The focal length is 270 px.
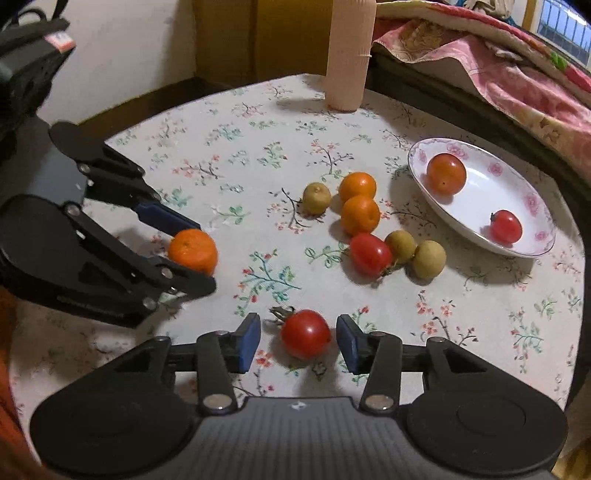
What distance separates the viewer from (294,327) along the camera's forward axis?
0.130 m

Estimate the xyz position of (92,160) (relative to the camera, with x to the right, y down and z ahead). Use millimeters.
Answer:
(-127, -59, 127)

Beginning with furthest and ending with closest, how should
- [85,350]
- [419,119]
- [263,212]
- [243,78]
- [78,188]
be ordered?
[243,78], [419,119], [263,212], [85,350], [78,188]

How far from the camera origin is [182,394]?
5.34 inches

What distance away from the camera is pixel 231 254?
0.655 ft

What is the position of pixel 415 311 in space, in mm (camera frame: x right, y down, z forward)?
(81, 38, 175)

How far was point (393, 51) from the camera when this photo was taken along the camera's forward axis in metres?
0.302

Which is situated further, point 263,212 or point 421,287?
point 263,212

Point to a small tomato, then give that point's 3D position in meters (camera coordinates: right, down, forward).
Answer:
[305, 334], at (0.003, 0.038, 0.128)

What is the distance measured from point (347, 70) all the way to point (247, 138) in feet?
0.562

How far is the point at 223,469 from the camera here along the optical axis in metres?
0.037

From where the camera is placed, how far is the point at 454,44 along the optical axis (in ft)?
0.780

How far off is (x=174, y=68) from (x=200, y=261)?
1078 mm

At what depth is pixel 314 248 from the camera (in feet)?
0.678

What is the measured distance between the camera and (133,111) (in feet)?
2.693

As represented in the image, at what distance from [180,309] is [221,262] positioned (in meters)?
0.046

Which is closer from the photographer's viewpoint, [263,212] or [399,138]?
[263,212]

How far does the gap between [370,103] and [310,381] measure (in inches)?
16.20
